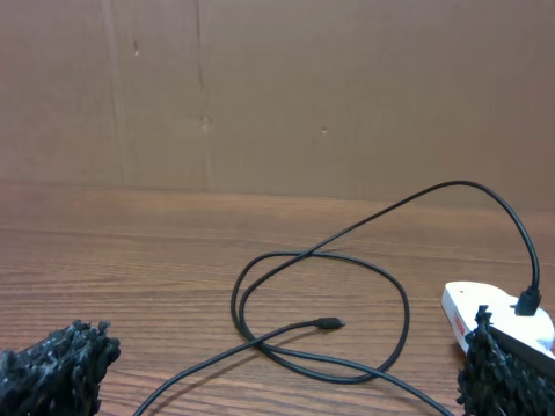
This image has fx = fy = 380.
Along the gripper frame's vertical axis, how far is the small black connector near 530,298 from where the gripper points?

Move 11.5 centimetres down.

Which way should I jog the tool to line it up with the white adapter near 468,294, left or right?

I'm going with right.

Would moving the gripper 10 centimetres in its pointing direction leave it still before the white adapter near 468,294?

yes

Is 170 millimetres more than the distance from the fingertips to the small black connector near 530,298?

no

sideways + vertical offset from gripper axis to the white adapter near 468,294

Shift 17.3 centimetres right and 15.8 centimetres down.

